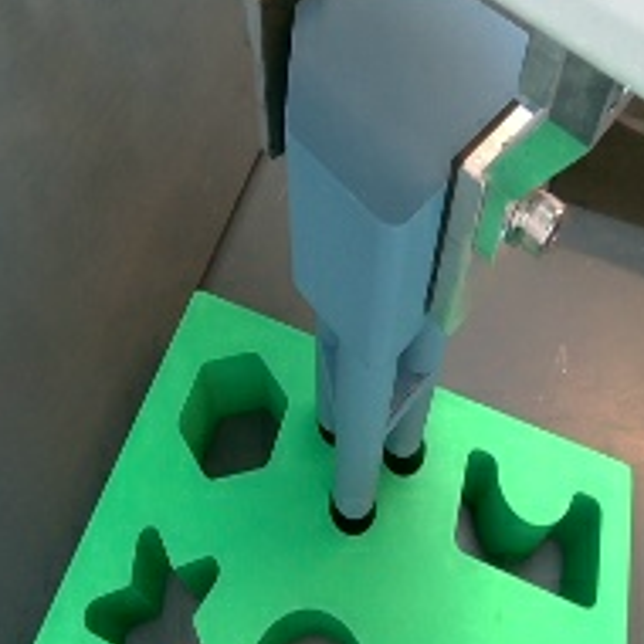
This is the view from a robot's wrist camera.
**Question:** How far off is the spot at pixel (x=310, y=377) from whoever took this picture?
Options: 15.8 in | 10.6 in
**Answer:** 10.6 in

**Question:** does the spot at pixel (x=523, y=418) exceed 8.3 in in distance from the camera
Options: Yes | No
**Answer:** Yes

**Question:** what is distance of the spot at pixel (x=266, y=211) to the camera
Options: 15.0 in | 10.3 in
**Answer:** 15.0 in

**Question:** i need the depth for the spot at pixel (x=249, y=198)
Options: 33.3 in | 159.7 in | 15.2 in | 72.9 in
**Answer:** 15.2 in

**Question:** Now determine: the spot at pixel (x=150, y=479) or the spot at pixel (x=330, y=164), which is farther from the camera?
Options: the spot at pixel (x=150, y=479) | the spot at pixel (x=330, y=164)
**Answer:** the spot at pixel (x=150, y=479)

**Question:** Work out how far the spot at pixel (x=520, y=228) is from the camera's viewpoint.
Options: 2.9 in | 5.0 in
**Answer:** 5.0 in

